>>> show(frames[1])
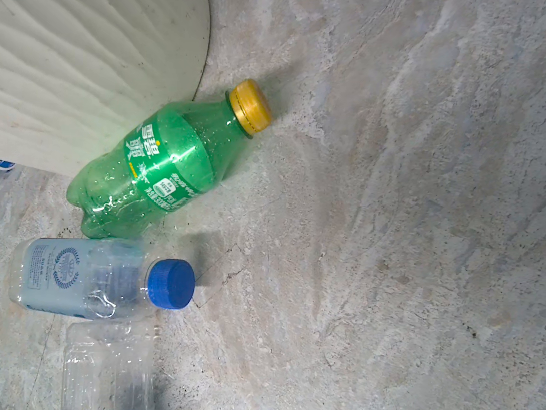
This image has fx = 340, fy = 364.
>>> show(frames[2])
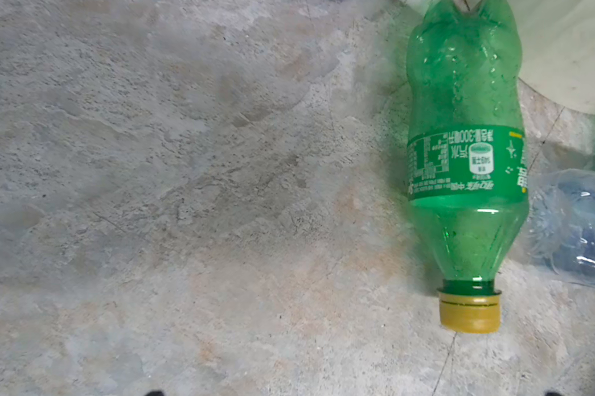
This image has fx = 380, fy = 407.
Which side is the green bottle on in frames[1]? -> left
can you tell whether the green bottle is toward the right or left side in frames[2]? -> right
